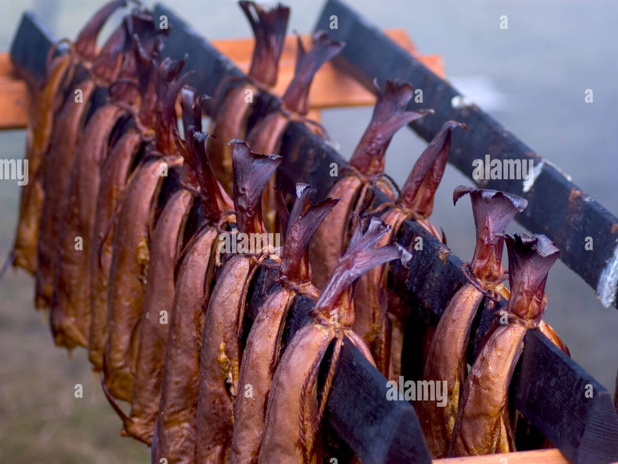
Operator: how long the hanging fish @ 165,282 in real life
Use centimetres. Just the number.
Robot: 32.7
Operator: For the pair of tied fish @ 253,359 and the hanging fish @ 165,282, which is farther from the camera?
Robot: hanging fish
